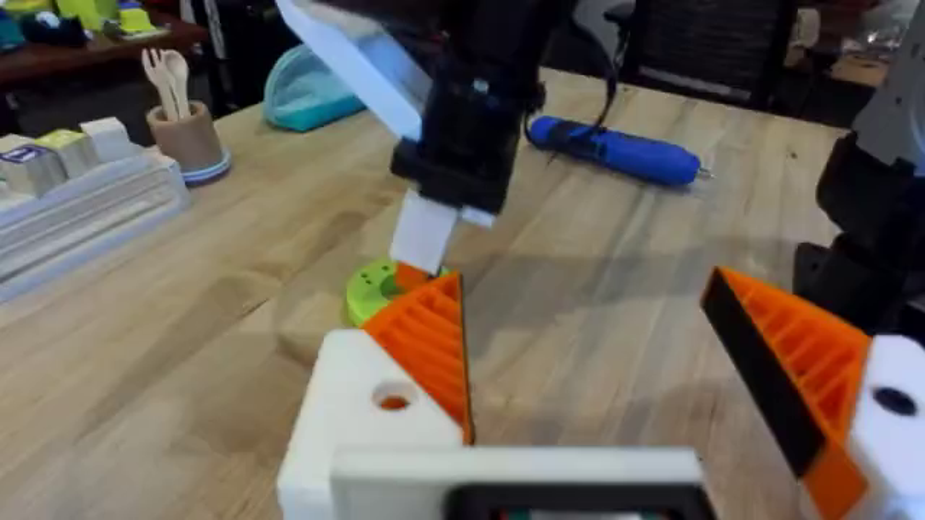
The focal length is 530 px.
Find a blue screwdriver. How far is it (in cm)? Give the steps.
Location: (651, 159)
Edge pixels: (615, 169), (623, 134)
Apparent span = √((623 - 615)² + (169 - 134)²) = 36 px
Physical span ≈ 4.1 cm
Depth = focal length × physical span / apparent span = 530 × 4.1 / 36 = 60.4 cm
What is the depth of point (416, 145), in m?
0.293
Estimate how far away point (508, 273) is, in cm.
46.6
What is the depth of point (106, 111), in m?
2.689
